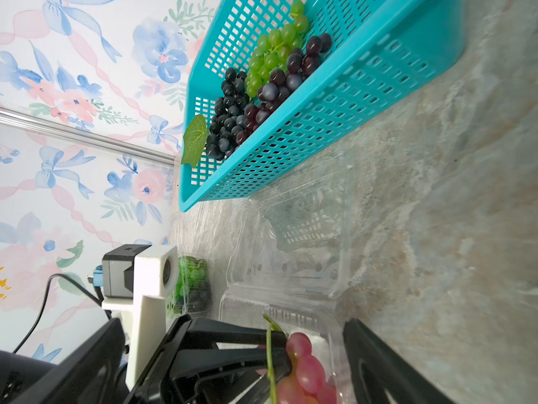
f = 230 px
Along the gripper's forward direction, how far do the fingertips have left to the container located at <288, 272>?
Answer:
Around 18.7 centimeters forward.
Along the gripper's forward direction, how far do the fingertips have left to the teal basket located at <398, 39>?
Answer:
Around 10.9 centimeters forward.
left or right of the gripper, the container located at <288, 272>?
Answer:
From what I can see, right.
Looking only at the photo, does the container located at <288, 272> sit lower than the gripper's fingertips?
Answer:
No.
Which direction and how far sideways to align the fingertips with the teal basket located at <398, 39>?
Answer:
It's 9.8 centimeters to the right.
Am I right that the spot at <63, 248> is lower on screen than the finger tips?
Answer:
No.
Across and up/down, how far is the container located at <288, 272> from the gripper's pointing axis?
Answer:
Move the gripper 6.4 centimeters to the right and 14.3 centimeters down.
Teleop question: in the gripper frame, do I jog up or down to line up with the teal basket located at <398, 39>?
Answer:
It's up.
